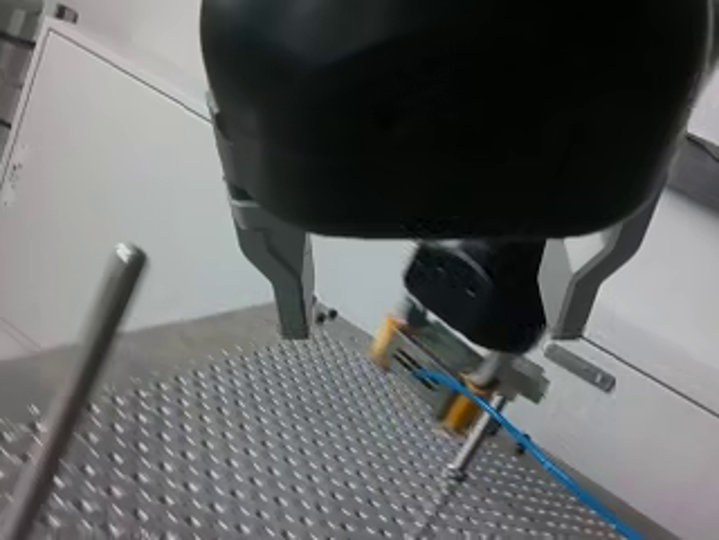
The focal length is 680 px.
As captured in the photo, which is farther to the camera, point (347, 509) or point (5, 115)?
point (5, 115)

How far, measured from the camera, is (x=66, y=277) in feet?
5.040

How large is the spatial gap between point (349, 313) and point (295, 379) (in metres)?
0.667

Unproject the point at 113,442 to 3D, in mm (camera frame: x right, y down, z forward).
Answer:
(-141, 99, 395)

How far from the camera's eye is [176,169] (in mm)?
1372

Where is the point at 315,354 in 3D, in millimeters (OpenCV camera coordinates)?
(-41, 78, 631)

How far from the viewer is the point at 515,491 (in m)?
0.562

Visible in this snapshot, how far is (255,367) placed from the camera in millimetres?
552

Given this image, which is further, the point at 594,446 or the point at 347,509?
the point at 594,446

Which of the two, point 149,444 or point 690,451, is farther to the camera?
point 690,451

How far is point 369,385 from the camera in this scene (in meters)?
0.622

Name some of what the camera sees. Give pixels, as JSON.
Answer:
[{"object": "cable", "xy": [544, 462]}]

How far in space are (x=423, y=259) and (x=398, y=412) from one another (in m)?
0.315

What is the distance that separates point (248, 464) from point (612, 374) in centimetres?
77.9

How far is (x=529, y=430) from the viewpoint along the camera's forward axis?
1121 millimetres

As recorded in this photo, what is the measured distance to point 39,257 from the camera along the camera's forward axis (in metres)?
1.567

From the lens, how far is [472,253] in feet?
0.961

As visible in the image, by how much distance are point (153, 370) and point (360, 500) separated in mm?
170
